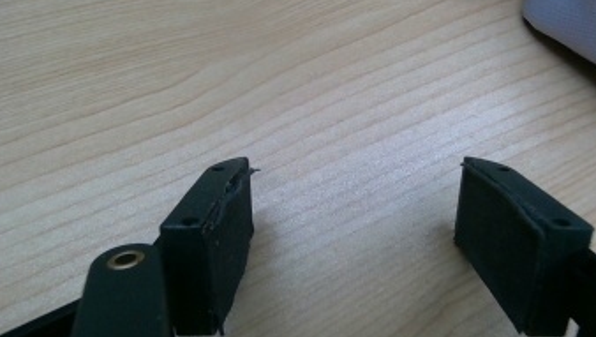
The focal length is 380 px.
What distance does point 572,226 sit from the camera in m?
0.06

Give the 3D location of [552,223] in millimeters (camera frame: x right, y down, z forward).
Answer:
(43, 9, 62)

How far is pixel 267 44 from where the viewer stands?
0.15 meters

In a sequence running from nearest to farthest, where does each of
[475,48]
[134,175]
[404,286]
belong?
1. [404,286]
2. [134,175]
3. [475,48]

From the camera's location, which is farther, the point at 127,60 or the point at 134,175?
the point at 127,60

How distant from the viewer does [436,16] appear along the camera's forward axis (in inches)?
5.94

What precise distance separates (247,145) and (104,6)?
0.10 meters

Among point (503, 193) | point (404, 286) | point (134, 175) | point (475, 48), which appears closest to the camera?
point (503, 193)

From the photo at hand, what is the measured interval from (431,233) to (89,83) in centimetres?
12.8

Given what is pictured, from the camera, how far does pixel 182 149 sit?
12.5 cm

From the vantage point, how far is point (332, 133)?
4.93 inches

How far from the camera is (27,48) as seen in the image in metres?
0.15

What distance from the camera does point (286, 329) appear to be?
3.79 inches

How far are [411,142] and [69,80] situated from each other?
0.406ft

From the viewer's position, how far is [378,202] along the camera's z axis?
0.11m

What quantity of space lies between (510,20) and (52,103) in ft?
0.58

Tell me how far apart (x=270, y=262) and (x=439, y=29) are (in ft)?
0.36

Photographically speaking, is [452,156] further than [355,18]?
No

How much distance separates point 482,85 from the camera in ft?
0.43

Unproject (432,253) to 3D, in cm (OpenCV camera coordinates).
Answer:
(3.7, 2.3, 10.4)

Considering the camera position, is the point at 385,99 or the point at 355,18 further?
the point at 355,18

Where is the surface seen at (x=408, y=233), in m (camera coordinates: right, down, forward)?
(0.031, 0.018, 0.107)

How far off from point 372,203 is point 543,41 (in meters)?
0.10
